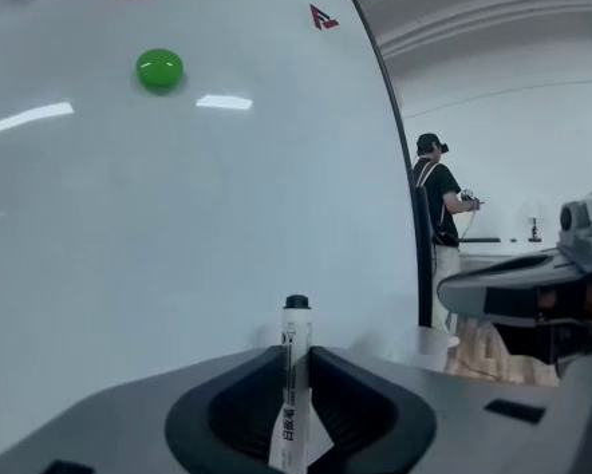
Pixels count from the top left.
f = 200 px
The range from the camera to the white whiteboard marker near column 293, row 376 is 4 in.
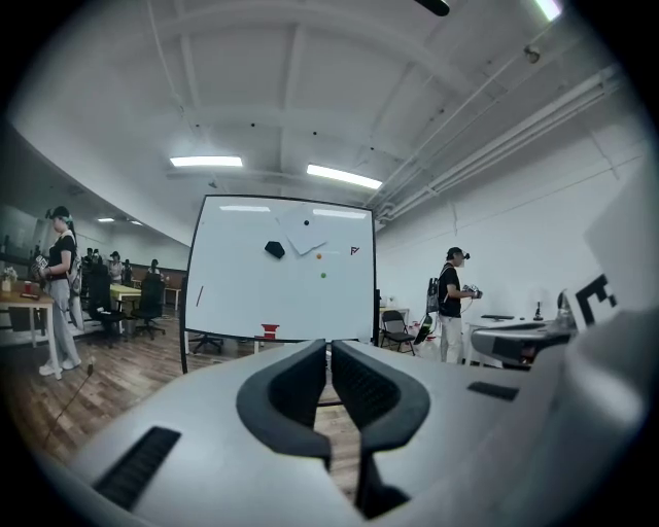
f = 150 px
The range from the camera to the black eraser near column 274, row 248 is 35 in.
